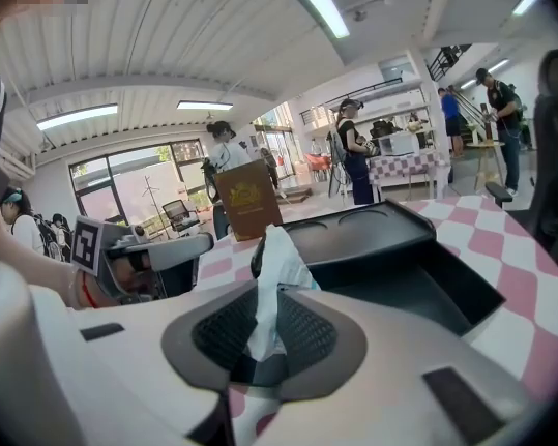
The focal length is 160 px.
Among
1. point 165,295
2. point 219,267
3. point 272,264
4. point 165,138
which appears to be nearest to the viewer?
point 272,264

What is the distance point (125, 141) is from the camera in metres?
2.395

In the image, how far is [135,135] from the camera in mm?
2420

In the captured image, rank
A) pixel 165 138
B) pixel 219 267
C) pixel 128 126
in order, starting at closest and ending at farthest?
pixel 219 267
pixel 128 126
pixel 165 138

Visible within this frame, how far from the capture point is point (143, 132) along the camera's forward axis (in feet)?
8.400

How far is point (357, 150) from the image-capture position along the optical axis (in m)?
1.490

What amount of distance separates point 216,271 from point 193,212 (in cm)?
338.3

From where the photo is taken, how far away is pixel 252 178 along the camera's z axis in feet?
1.371

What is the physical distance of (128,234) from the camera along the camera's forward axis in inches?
6.69

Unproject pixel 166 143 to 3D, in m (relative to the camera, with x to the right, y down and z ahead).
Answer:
(-3.086, -2.127, 3.289)

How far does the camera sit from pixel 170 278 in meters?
0.172

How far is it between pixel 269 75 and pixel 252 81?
0.391 metres

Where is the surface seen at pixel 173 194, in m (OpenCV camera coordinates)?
(-2.818, -0.721, 3.581)

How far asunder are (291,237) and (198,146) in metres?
5.105

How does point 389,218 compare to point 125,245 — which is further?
point 389,218

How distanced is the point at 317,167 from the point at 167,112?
4284 mm

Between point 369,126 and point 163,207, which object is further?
point 369,126

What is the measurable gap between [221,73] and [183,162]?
273.8 centimetres

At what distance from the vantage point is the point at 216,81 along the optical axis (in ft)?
6.756

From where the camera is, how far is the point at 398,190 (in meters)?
2.597

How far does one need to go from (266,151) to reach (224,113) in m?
1.802

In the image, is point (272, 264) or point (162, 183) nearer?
point (272, 264)

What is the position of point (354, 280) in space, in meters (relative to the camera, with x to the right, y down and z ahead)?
(0.100, 0.078, 0.195)
